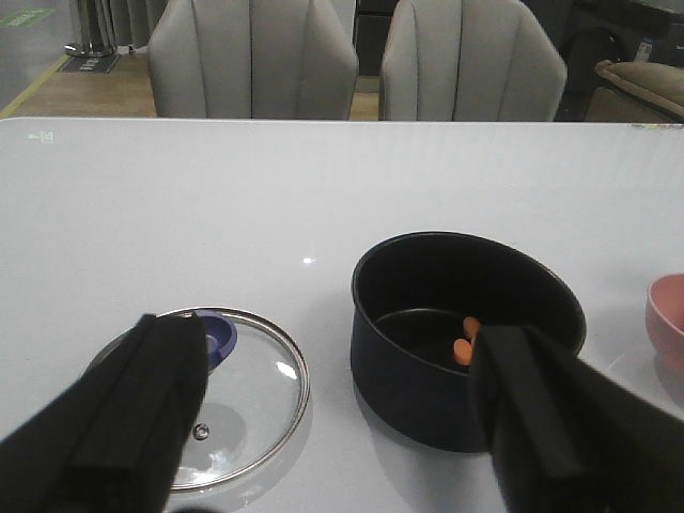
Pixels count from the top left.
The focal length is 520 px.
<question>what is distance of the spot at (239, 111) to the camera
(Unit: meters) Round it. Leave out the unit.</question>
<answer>1.33</answer>
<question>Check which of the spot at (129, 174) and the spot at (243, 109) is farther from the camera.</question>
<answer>spot at (243, 109)</answer>
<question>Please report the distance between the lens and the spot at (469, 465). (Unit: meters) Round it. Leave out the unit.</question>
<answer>0.37</answer>
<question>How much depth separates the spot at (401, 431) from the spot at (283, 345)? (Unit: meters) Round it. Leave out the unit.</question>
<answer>0.07</answer>
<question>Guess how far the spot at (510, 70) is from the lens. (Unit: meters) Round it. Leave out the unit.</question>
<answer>1.35</answer>
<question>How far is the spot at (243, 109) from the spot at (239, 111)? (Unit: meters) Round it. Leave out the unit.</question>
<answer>0.01</answer>
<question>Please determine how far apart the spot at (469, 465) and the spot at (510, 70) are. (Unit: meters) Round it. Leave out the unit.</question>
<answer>1.19</answer>
